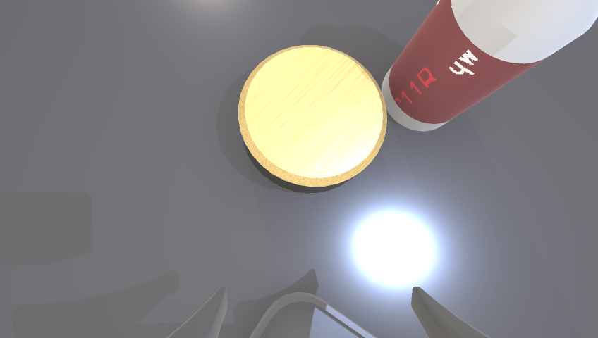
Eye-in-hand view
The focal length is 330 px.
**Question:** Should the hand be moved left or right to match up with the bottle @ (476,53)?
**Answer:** right

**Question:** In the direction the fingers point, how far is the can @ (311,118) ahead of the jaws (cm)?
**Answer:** 6.4

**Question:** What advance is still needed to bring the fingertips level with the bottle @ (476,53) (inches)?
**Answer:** 1.1

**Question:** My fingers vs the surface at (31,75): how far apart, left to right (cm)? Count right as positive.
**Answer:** -17.5

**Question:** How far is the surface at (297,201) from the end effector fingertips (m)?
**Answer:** 0.080

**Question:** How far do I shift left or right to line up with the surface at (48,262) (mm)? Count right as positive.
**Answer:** -149

